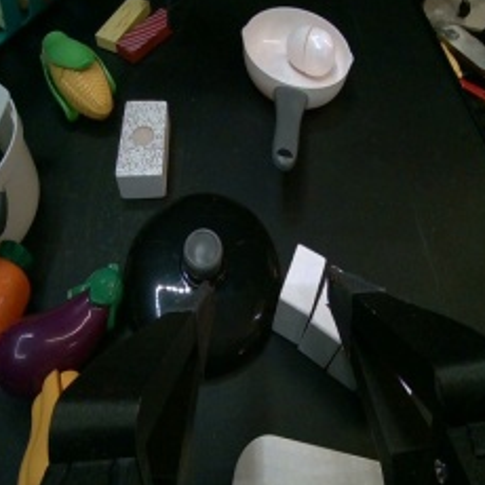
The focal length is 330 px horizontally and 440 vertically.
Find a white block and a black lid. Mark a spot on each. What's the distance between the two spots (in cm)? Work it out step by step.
White block: pixel (142, 146), depth ≈ 27.1 cm
Black lid: pixel (201, 273), depth ≈ 21.4 cm
Offset in the image plane ≈ 9.5 cm
Depth offset = 27.1 - 21.4 = 5.7 cm
Total distance = √(offset in the image plane² + depth offset²) = √(9.5² + 5.7²) = 11.1 cm
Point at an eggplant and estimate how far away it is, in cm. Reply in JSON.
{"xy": [68, 325], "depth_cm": 18.6}
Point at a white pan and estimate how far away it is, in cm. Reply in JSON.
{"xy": [268, 49], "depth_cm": 37.9}
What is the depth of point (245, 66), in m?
0.373
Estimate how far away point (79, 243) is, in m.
0.247
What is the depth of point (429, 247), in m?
0.284
